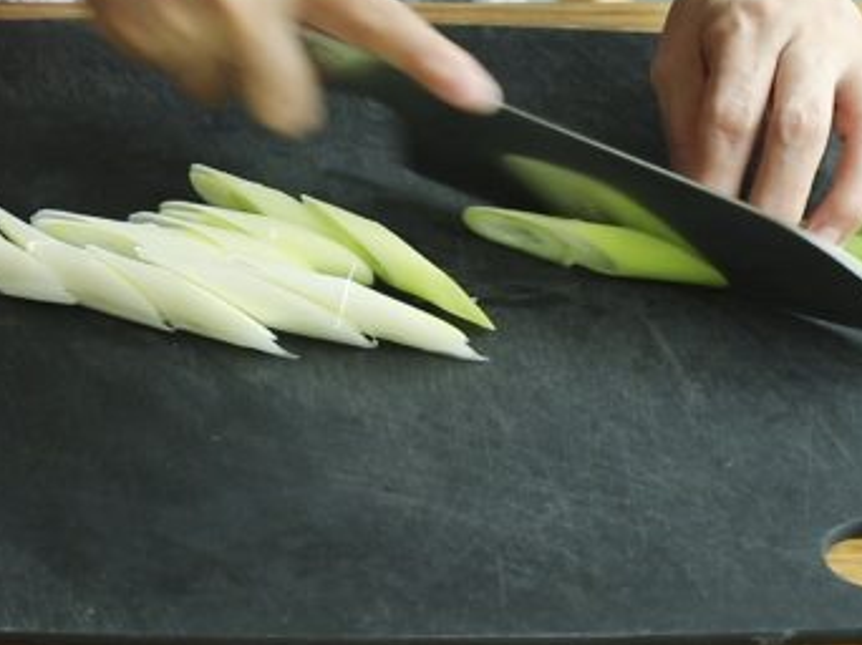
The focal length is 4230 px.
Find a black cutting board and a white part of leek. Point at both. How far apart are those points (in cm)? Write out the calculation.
Black cutting board: pixel (144, 437), depth ≈ 122.3 cm
White part of leek: pixel (255, 293), depth ≈ 125.8 cm
Gap in the image plane ≈ 5.2 cm
Depth gap = 125.8 - 122.3 = 3.5 cm
Straight-line distance = √(gap in the image plane² + depth gap²) = √(5.2² + 3.5²) = 6.3 cm
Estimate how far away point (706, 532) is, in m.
1.195
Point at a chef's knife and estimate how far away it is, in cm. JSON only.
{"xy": [621, 175], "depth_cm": 126.3}
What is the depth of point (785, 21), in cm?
134.6
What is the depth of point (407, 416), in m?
1.235
